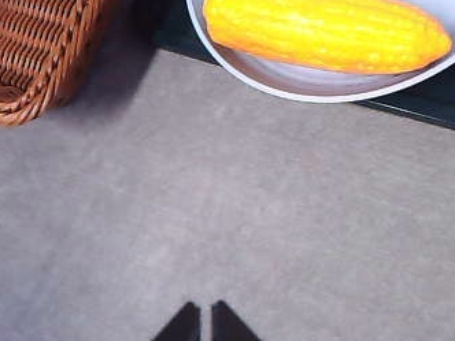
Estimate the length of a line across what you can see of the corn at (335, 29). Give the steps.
Real span ≈ 13.6 cm
Edge pixels: (203, 7), (449, 48)
Apparent span = sqrt((449 - 203)^2 + (48 - 7)^2) = 249 px
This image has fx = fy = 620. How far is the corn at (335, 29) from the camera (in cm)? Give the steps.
Distance = focal length * real span / apparent span = 620 * 13.6 / 249 = 33.9 cm
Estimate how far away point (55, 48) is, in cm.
37.3
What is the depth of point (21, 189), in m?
0.430
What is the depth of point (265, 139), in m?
0.375
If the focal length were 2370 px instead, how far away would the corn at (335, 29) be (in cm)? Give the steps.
Distance = focal length * real span / apparent span = 2370 * 13.6 / 249 = 129.4 cm
